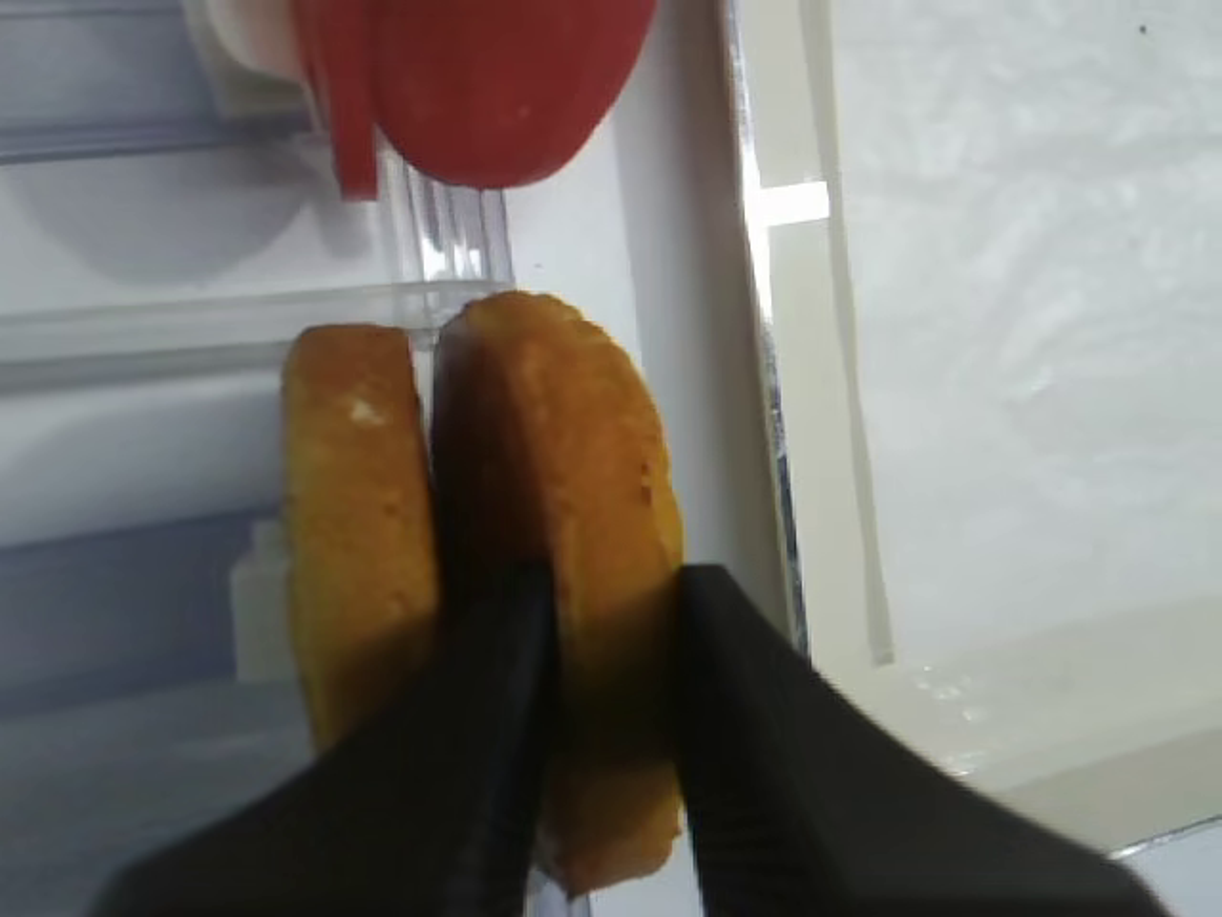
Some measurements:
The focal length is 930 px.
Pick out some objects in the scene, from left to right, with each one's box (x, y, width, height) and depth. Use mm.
clear plastic container: [0, 0, 311, 164]; 192 mm
clear plastic container: [0, 176, 508, 741]; 196 mm
red plastic object: [294, 0, 84, 201]; 145 mm
red plastic object: [370, 0, 285, 189]; 160 mm
white tray: [727, 0, 495, 850]; 243 mm

